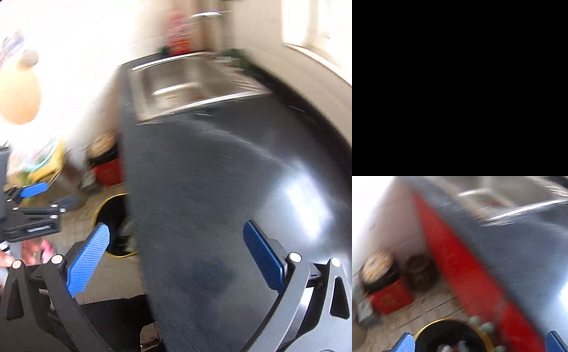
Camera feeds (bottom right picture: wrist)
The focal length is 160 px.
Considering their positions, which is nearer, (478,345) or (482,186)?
(478,345)

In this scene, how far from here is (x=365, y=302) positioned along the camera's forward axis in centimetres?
93.5

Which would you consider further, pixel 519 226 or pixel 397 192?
pixel 397 192

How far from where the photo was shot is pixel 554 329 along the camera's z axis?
18.0 centimetres

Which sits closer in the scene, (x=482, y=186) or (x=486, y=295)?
(x=486, y=295)

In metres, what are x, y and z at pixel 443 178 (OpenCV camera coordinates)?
(-0.079, -0.377, 0.644)

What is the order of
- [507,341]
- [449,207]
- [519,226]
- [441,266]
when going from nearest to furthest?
[519,226] → [449,207] → [507,341] → [441,266]

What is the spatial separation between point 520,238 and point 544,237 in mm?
57

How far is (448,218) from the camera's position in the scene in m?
0.354

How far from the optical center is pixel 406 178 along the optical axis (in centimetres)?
58.9

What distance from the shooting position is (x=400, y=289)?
936 millimetres

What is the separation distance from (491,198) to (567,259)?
570mm

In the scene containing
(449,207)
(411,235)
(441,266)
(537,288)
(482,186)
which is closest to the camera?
(537,288)

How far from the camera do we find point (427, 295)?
1.115 metres

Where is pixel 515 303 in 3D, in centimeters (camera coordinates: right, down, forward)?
(8.1, 5.7, 22.2)

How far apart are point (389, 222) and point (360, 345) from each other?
0.839 meters

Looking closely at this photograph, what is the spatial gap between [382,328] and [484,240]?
3.299 feet

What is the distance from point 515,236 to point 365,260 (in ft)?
3.246

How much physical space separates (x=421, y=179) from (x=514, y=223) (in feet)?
1.376

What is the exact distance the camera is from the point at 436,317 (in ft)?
3.289

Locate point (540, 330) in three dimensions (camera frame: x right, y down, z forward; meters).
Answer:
(0.108, 0.088, 0.186)

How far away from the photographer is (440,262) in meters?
0.931

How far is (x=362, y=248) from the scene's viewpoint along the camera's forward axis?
896 mm
